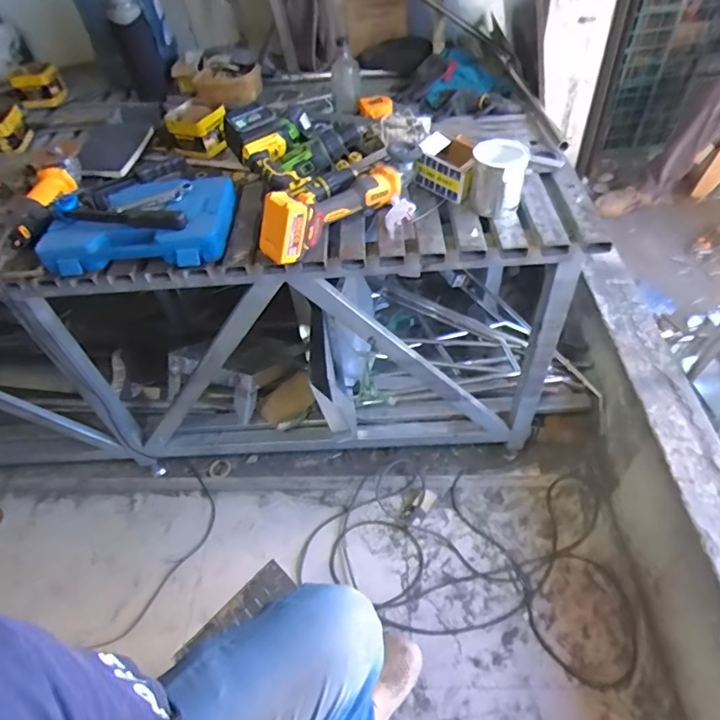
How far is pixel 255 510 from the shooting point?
1540 mm

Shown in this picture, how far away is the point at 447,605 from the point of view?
132.7 centimetres

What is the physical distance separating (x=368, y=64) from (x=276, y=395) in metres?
1.02

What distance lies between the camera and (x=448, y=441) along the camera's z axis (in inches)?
59.39

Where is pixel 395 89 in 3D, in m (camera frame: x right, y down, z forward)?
(0.105, -0.789, 1.467)

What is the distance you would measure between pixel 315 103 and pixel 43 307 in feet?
2.75

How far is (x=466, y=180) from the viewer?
0.99m

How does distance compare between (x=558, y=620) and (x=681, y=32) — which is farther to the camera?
(x=681, y=32)

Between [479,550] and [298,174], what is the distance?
110.3 cm

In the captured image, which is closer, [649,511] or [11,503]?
[649,511]

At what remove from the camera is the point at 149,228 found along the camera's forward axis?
950 mm

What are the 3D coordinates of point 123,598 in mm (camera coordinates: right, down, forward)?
(-657, 662, 1397)

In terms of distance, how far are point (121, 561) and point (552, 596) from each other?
47.71 inches

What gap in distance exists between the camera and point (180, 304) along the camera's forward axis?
211.7cm

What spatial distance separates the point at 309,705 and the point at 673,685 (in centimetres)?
108.5

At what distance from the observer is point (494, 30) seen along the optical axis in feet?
5.46

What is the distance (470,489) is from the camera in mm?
1533

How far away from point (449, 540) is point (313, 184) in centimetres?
103.3

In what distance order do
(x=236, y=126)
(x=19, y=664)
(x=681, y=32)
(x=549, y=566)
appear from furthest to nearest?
(x=681, y=32)
(x=549, y=566)
(x=236, y=126)
(x=19, y=664)

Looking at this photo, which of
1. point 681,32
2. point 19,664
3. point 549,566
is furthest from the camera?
point 681,32

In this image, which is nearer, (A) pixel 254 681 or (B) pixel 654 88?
(A) pixel 254 681

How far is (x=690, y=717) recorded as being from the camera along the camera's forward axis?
1084mm

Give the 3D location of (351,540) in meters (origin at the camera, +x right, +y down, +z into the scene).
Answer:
(-0.023, 0.526, 1.469)
